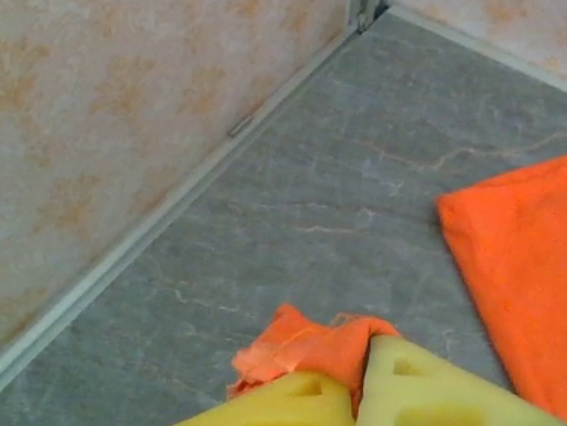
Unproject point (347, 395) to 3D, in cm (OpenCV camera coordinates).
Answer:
(0.9, 2.4, 7.8)

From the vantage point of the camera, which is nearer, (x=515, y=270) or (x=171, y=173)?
(x=515, y=270)

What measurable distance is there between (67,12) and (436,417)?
340 mm

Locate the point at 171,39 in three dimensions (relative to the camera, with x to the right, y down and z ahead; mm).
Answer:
(-82, -128, 433)

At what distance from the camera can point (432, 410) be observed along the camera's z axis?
0.072m

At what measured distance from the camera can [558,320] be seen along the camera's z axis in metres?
0.412

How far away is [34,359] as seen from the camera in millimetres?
410

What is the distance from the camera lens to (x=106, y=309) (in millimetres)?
428

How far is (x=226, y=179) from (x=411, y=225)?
155 mm

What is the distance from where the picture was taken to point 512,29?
57.7cm

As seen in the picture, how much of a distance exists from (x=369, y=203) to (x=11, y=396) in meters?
0.279

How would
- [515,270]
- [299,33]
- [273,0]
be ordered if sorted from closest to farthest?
[515,270], [273,0], [299,33]

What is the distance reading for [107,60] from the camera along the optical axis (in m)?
0.392

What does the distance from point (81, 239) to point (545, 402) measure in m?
0.354

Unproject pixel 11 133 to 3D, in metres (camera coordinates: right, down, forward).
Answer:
(-0.160, -0.048, 0.362)

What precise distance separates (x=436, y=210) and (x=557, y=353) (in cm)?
13.9

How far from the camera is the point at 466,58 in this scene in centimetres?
57.0

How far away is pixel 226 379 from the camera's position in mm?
399

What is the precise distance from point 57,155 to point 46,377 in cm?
14.3

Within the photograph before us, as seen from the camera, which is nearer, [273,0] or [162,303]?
[162,303]

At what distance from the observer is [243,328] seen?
16.46 inches

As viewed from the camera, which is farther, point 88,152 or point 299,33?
point 299,33

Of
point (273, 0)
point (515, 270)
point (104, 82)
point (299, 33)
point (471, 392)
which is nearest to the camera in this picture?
point (471, 392)
